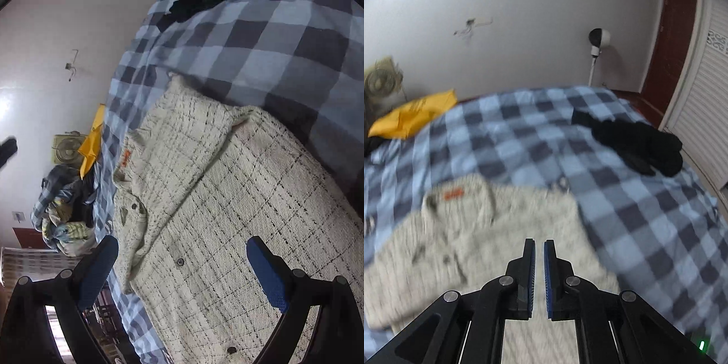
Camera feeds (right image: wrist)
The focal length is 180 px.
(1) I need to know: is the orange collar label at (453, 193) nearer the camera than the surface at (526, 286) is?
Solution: No.
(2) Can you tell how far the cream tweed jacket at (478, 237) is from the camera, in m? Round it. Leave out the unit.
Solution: 0.36
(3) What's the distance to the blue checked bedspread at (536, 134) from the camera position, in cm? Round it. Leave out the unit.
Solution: 61
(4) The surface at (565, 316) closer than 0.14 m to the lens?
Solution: Yes.
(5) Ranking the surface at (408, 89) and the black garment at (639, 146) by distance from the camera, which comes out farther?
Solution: surface at (408, 89)
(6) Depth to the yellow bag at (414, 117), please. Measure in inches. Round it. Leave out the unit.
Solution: 22
